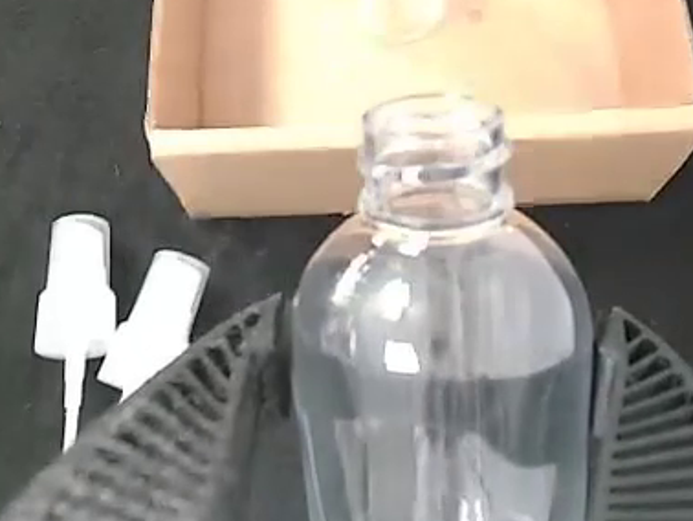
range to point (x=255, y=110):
29 cm
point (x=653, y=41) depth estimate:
26 cm
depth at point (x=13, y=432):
26 cm
